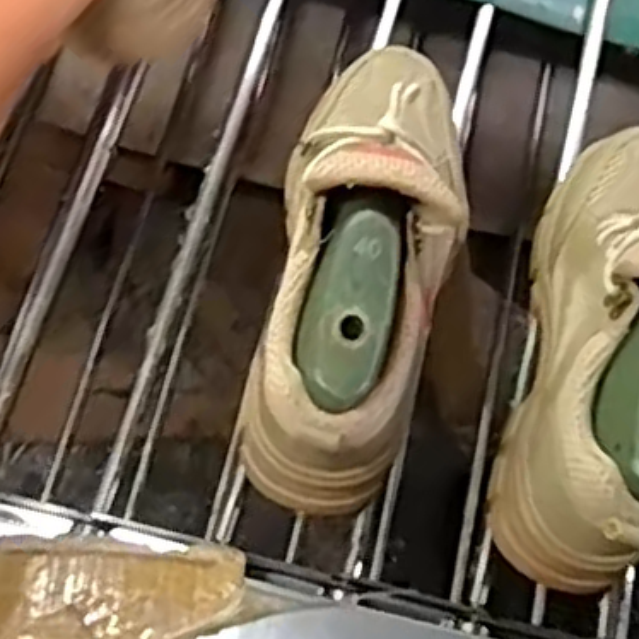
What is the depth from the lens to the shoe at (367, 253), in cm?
54.3
